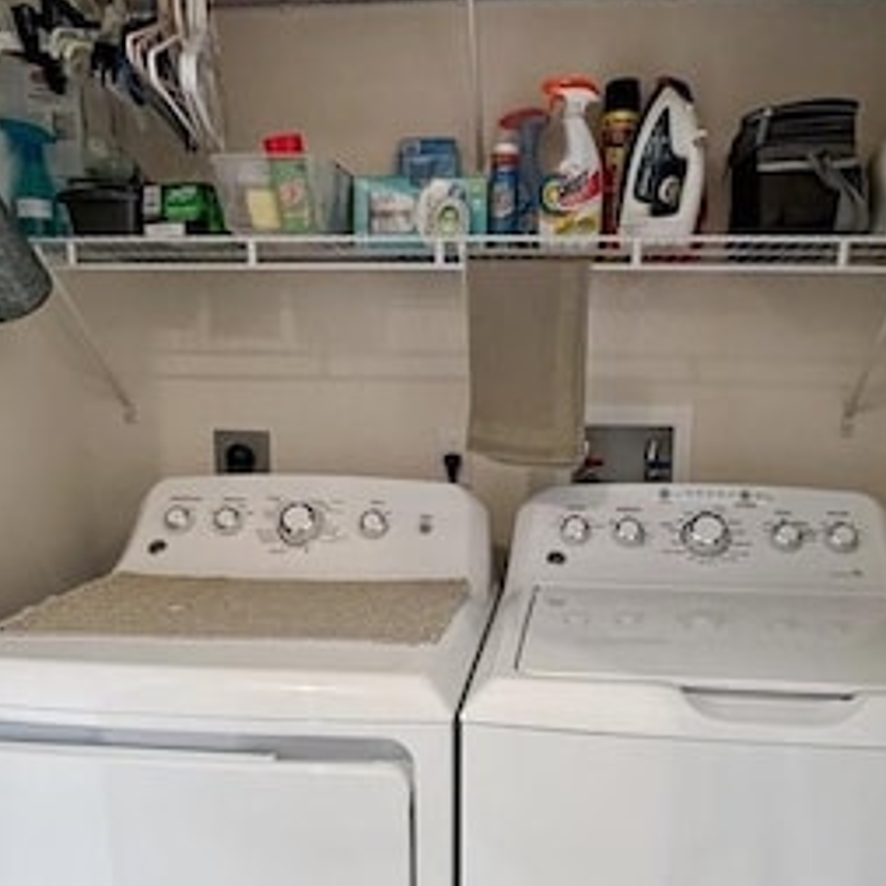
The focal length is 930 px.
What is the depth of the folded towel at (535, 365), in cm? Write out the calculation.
Edge pixels: (531, 258), (524, 470)
Actual size ~ 35.4 cm
Size in the image = sqrt((531 - 524)**2 + (470 - 258)**2) = 212 px
Depth = focal length * actual size / size in the image = 930 * 35.4 / 212 = 155.3 cm
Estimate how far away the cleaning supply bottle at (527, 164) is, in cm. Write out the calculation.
Edge pixels: (522, 107), (522, 234)
Actual size ~ 22.7 cm
Size in the image = 234 - 107 = 127 px
Depth = focal length * actual size / size in the image = 930 * 22.7 / 127 = 166.2 cm
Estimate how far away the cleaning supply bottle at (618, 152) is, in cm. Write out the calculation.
Edge pixels: (627, 75), (610, 234)
Actual size ~ 27.7 cm
Size in the image = sqrt((627 - 610)**2 + (234 - 75)**2) = 160 px
Depth = focal length * actual size / size in the image = 930 * 27.7 / 160 = 161.0 cm
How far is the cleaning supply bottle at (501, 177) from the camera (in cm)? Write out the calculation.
Edge pixels: (503, 130), (503, 237)
Actual size ~ 18.8 cm
Size in the image = 237 - 130 = 107 px
Depth = focal length * actual size / size in the image = 930 * 18.8 / 107 = 163.4 cm
